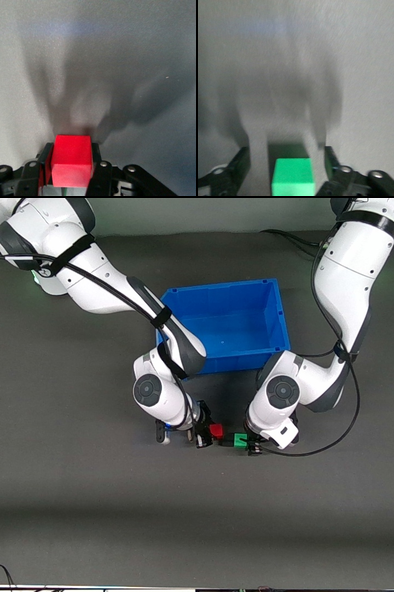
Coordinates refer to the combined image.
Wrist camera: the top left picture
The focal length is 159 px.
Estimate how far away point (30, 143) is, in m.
0.170
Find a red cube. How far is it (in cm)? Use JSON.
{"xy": [72, 160], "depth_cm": 12.9}
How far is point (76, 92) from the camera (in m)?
0.136
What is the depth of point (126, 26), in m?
0.108
